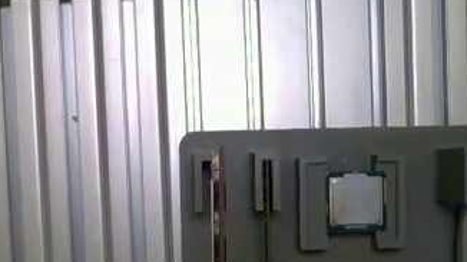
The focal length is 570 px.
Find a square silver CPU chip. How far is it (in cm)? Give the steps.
Position in the image: (354, 192)
Opposite edges: (355, 172), (355, 232)
Span in pixels = 232 - 172 = 60 px
Physical span ~ 3.7 cm
Depth = focal length * physical span / span in pixels = 570 * 3.7 / 60 = 35.1 cm
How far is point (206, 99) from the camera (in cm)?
35.9
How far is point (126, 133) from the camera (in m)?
0.362
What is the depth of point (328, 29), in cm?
35.5
